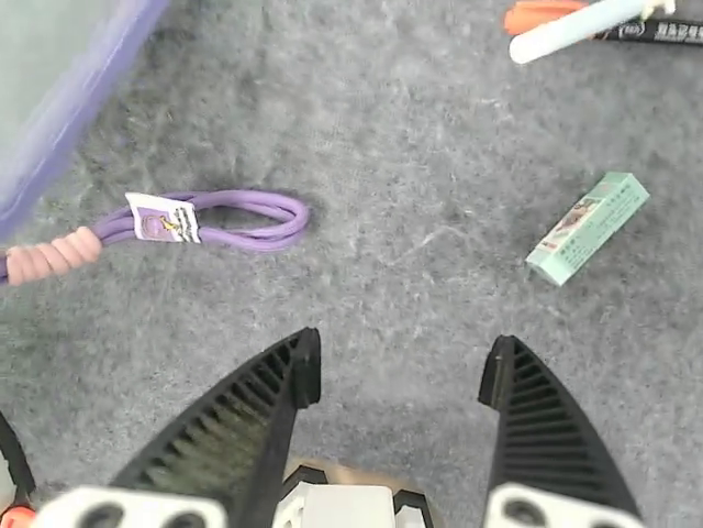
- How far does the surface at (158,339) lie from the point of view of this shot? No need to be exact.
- 0.25 m.
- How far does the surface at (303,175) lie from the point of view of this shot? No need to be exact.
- 0.24 m.
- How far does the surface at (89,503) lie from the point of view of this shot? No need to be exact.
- 0.07 m.
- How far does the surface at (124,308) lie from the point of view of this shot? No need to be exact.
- 0.25 m.
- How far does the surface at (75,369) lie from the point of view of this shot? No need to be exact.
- 0.25 m.
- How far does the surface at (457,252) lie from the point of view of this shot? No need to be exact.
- 0.25 m.
